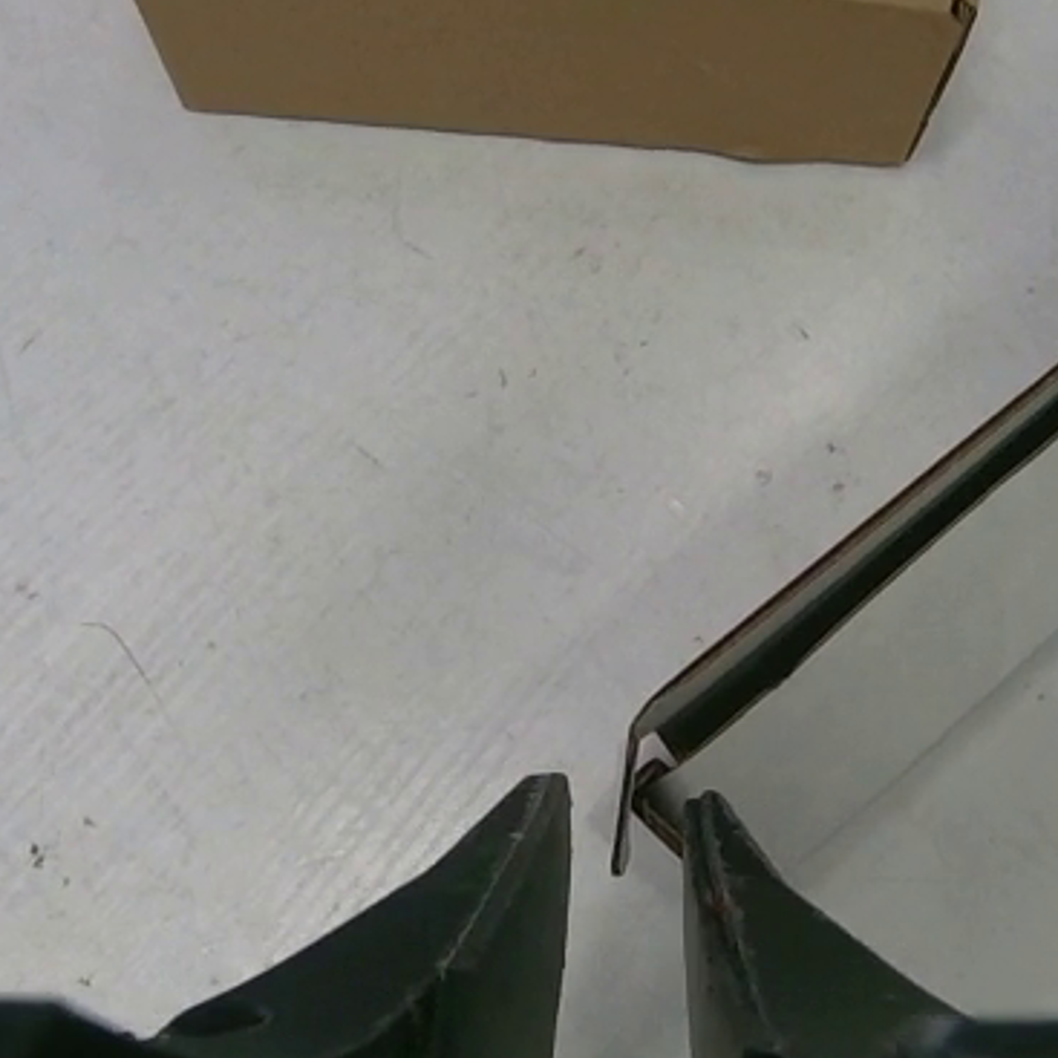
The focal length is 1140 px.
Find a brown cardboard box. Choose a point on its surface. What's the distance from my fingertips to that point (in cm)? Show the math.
Where the fingertips would meet: pixel (621, 812), depth ~ 14.9 cm
Brown cardboard box: pixel (733, 64), depth ~ 24.7 cm
Ahead = object depth - fingertip depth = 24.7 - 14.9 = 9.8 cm
Right of the fingertips ~ 2.1 cm
Down from the fingertips ~ -15.3 cm
Total distance = sqrt(ahead**2 + right**2 + down**2) = sqrt(9.8**2 + 2.1**2 + (-15.3)**2) = 18.3 cm
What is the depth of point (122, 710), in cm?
24.1
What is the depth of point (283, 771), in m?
0.240
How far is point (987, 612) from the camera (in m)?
0.171
